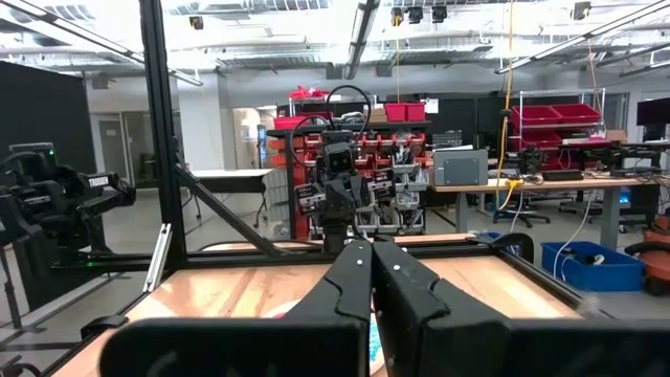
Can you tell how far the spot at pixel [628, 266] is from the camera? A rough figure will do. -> ~217 centimeters
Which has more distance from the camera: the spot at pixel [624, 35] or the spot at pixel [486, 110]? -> the spot at pixel [624, 35]
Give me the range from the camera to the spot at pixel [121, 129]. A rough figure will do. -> ~459 centimeters
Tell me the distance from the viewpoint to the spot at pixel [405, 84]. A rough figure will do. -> ~475 centimeters
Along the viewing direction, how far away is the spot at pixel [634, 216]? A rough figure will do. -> ~322 centimeters
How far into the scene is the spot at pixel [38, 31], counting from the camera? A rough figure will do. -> ~398 centimeters
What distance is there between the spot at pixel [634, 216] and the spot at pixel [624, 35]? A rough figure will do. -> ~287 centimeters
